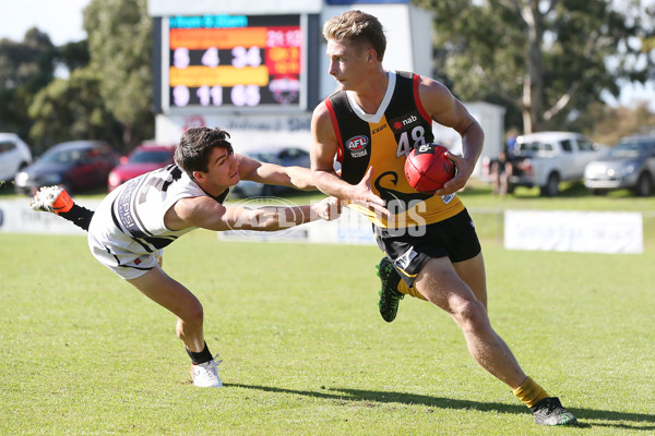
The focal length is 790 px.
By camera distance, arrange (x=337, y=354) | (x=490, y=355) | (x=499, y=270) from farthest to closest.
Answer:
(x=499, y=270), (x=337, y=354), (x=490, y=355)

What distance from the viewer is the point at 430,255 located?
16.4ft

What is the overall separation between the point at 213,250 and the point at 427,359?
10725 millimetres

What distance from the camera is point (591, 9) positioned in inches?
1462

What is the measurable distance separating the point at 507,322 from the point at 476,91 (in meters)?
33.4

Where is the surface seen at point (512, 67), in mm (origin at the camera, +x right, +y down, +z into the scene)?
(9399, -7680, 40094)

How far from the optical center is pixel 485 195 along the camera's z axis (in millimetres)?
27656

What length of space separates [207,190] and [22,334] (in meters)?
3.63

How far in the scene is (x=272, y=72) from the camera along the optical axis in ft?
86.7

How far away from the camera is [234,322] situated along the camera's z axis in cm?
870

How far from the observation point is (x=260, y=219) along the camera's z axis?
15.1 feet

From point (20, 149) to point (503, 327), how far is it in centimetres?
2768

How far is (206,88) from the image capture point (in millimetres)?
26703

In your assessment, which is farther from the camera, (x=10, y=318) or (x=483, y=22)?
(x=483, y=22)

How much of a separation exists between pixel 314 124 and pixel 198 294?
619cm

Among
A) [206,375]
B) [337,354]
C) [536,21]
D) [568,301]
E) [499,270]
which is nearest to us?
[206,375]

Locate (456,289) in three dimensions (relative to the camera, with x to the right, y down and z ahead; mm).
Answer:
(791, 437, 4824)

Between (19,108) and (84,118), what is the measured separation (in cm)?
475

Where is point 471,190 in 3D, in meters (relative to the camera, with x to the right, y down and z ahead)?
(5.34, -1.04, 29.38)

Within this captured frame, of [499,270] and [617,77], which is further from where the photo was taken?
[617,77]

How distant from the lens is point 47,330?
7.91 metres

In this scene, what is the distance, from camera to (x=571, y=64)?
39.0 metres
